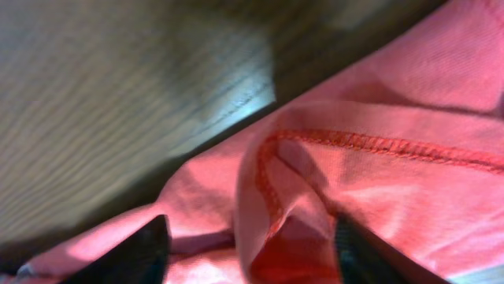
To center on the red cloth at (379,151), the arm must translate right.
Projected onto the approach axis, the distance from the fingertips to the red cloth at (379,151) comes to 2.9 centimetres.
